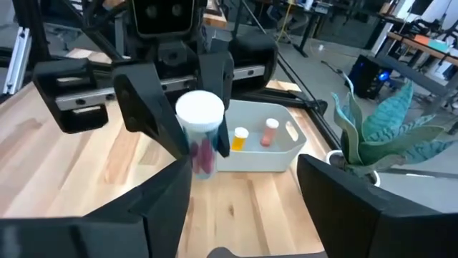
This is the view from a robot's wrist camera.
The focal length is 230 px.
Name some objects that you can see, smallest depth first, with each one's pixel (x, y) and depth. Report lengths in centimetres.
1. green potted plant: [381, 141], 35.2 cm
2. pink bottle: [271, 125], 48.8 cm
3. gray plastic bin: [290, 139], 48.9 cm
4. black computer tower: [368, 74], 318.0 cm

